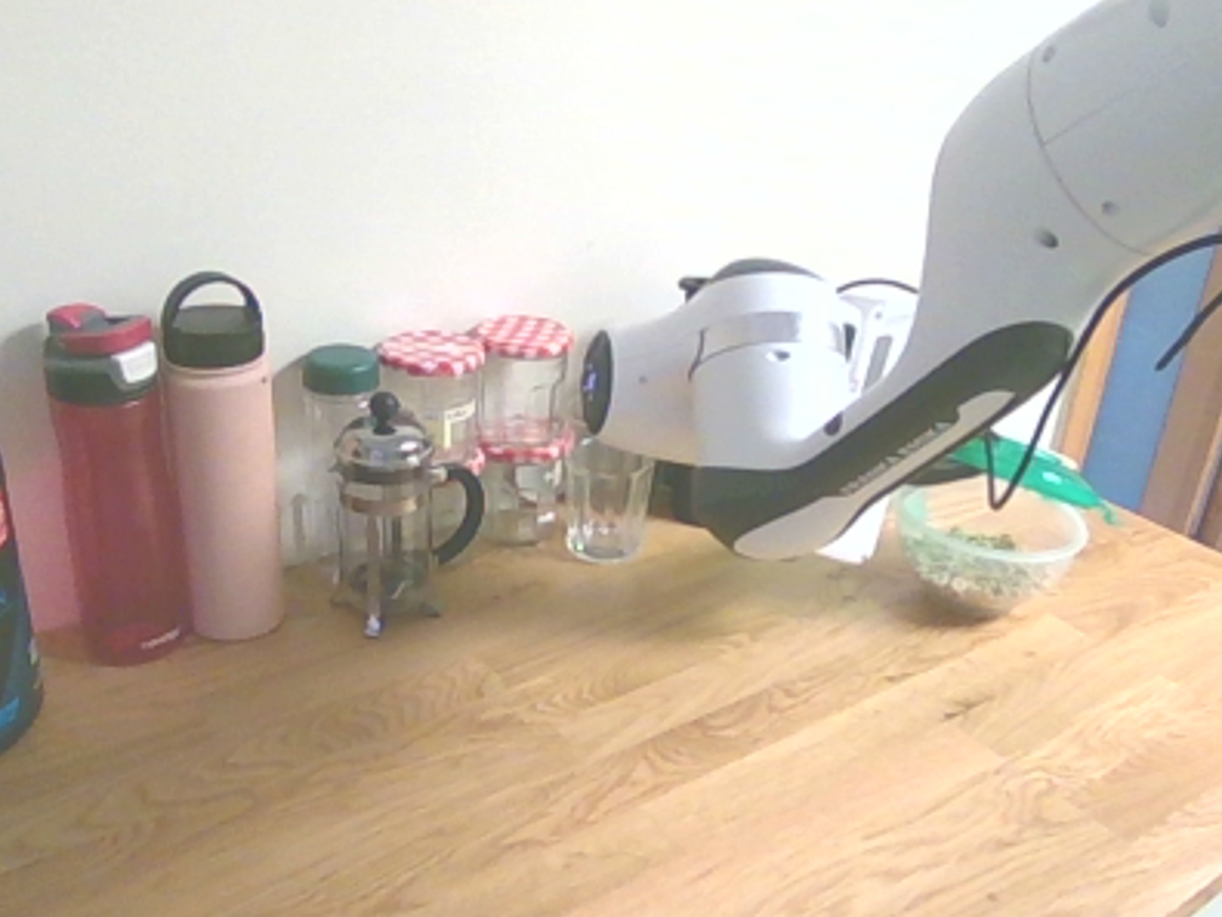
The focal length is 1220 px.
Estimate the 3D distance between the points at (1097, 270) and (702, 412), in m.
0.26
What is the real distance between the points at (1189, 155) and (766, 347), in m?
0.27
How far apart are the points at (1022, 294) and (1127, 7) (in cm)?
12.2
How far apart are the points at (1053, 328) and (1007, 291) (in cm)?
3.1
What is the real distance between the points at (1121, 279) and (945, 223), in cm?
8.0
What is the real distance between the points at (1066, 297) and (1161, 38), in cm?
11.9
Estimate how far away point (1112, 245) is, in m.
0.51
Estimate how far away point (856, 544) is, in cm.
89.8
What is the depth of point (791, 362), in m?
0.70
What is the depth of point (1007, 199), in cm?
52.0
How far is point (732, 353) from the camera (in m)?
0.71
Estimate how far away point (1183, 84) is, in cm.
45.0
